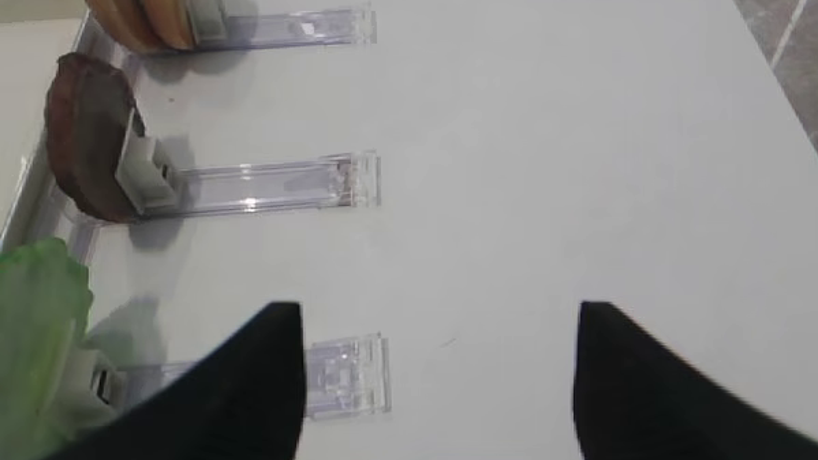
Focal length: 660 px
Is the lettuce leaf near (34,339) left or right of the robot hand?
Left

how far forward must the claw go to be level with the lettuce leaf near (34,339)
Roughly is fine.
4 inches

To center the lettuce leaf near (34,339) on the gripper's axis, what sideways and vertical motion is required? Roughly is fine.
Left 6 inches and down 3 inches

